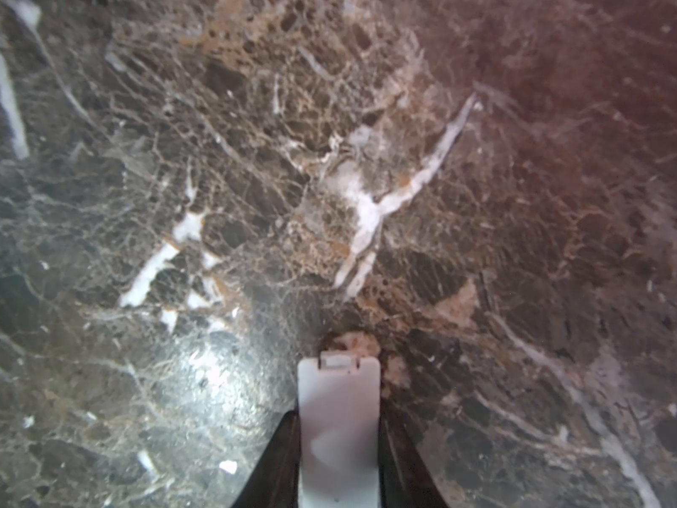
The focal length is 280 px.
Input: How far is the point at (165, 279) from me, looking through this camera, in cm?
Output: 9.4 cm
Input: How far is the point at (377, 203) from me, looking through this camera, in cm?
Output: 9.2 cm
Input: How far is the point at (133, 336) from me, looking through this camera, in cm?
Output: 9.5 cm
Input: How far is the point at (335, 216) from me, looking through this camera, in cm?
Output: 9.2 cm
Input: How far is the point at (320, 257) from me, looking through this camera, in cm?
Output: 9.3 cm
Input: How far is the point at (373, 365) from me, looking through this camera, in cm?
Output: 8.8 cm
